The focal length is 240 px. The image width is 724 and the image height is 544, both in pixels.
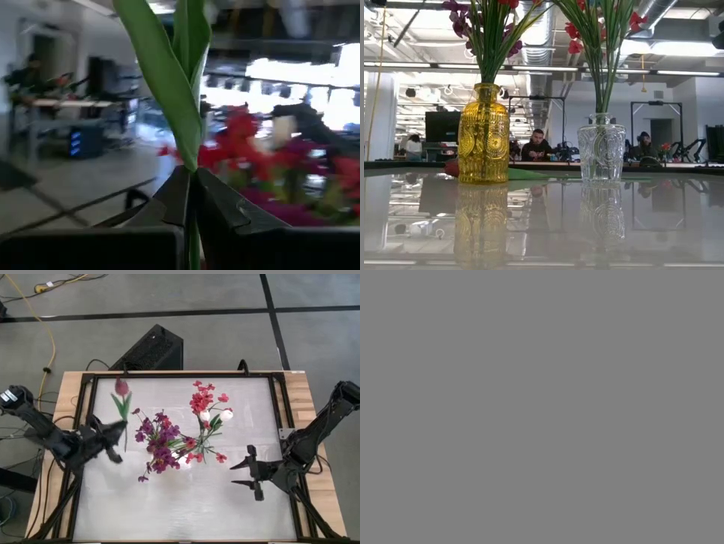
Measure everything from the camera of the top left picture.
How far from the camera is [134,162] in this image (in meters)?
4.004

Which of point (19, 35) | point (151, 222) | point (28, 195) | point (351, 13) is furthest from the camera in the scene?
point (19, 35)

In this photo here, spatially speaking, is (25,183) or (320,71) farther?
(320,71)

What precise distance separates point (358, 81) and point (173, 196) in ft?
14.279

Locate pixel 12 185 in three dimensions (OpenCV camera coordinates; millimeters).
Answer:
(-1863, 562, 2588)

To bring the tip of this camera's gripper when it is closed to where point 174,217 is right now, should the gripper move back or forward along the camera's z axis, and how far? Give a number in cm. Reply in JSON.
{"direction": "back", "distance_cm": 4.7}

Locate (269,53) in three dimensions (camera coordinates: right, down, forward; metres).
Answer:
(1.450, -1.322, 4.008)

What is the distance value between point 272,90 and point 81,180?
10.400ft

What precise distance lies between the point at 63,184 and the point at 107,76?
7.150 feet

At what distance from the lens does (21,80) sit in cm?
335.8

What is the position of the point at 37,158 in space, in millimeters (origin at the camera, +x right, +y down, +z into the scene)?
(-2150, 346, 3553)

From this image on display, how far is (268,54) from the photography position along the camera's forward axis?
13.168 feet

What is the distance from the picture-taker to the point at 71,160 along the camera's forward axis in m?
3.664

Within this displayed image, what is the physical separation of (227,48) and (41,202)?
12.027 feet

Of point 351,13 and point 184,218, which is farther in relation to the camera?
point 351,13

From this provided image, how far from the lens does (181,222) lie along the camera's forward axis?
6.0cm

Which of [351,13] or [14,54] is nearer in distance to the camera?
[351,13]

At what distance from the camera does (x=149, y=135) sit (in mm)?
4964

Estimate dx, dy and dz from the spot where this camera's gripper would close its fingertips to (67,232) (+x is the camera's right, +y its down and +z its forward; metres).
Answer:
(-0.022, -0.006, -0.075)

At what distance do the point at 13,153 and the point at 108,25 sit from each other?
9.574 feet

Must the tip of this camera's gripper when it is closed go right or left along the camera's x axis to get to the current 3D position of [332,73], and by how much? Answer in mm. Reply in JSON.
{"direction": "right", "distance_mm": 2242}

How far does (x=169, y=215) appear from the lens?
0.064 meters

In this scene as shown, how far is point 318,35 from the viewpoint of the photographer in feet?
12.197

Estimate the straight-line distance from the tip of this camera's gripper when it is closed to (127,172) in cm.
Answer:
354.7

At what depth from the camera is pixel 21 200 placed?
230.6 centimetres

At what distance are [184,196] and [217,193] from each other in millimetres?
11

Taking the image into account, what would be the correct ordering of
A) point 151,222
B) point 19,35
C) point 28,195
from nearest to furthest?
point 151,222
point 28,195
point 19,35
